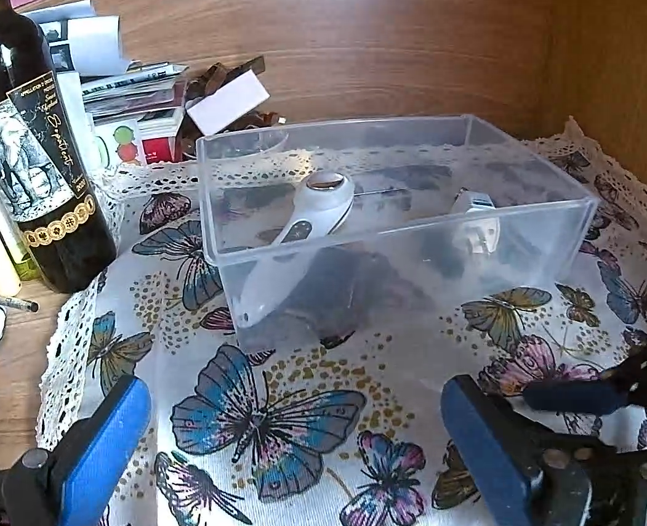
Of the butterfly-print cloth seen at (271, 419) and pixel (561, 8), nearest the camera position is the butterfly-print cloth seen at (271, 419).
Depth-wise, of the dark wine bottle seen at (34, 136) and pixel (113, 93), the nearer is the dark wine bottle seen at (34, 136).
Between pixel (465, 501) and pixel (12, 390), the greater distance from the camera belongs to pixel (12, 390).
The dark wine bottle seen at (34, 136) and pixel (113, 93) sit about 8.2 cm from each other.
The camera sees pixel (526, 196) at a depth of 28.4 cm.
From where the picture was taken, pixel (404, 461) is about 15.8 cm away.
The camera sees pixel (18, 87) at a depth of 15.4 cm.
